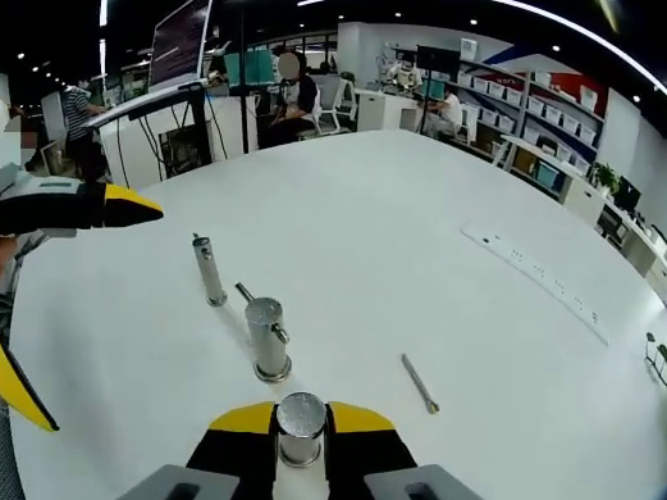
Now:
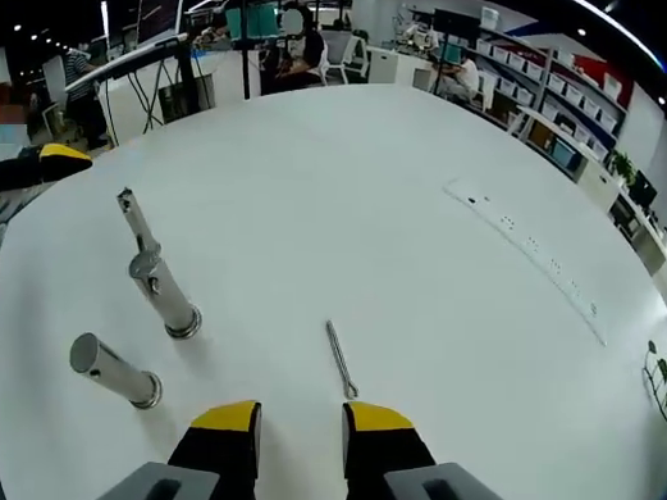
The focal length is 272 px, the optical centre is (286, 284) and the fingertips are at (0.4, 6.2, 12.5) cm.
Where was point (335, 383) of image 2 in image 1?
[416, 402]
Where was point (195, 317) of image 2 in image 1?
[286, 364]
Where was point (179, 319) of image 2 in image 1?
[274, 365]
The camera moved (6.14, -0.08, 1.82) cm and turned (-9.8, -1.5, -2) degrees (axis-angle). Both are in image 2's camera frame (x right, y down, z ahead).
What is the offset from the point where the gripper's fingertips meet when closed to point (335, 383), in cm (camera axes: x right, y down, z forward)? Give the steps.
Match in image 1: (416, 402)
Lens distortion: too large to triangulate
Estimated depth ≈ 15.1 cm
Right of the camera ≈ 2.9 cm
Down from the camera ≈ 5.8 cm
Offset = (right, down, depth) - fingertips = (2.9, 5.8, 15.1) - (0.4, 6.2, 12.5) = (2.5, -0.4, 2.6) cm
Between the fingers? no
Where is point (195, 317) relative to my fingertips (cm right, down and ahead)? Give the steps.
Match in image 1: (286, 364)
Lens distortion: small
Corrected for the turn = (286, 364) rotated by (9.8, 1.5, 2) degrees = (291, 316)
Shift in x = 291 - 195 = 96 px
Pixels from centre = 291 - 286 = 5 px
Depth = (focal length · move right - pixels from centre · move ahead) / shift = (272 · 6.14 - 5 · 1.82) / 96 = (1670.08 - 9.1) / 96 = 1660.98 / 96 = 17.3 cm
Right of the camera ≈ -6.1 cm
Down from the camera ≈ 2.2 cm
Offset = (right, down, depth) - fingertips = (-6.1, 2.2, 17.3) - (0.4, 6.2, 12.5) = (-6.5, -4.0, 4.8) cm
Between the fingers? no
